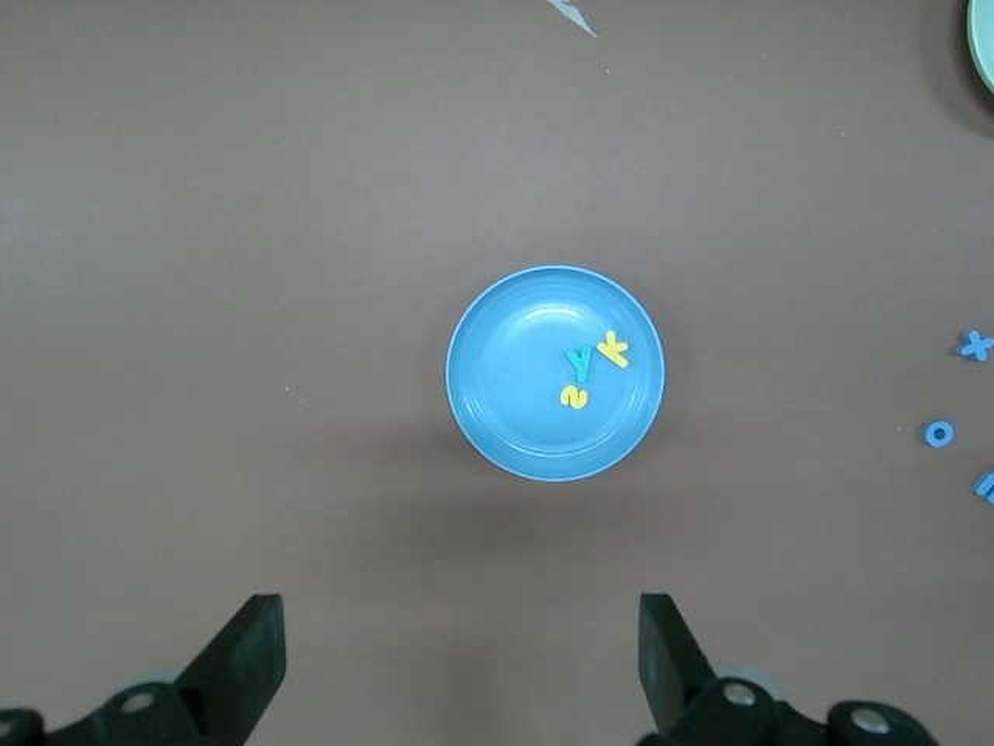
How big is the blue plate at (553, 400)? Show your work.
Real span: about 19.7 cm
Edge pixels: (479, 449), (631, 297)
Apparent span = sqrt((631 - 479)^2 + (449 - 297)^2) = 215 px
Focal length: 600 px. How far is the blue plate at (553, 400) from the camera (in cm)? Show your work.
Depth = focal length * real span / apparent span = 600 * 19.7 / 215 = 55.0 cm
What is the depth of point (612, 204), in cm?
54.8
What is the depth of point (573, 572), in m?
0.598
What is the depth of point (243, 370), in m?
0.583
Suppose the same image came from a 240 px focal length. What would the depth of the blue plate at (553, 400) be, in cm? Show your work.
Depth = focal length * real span / apparent span = 240 * 19.7 / 215 = 22.0 cm
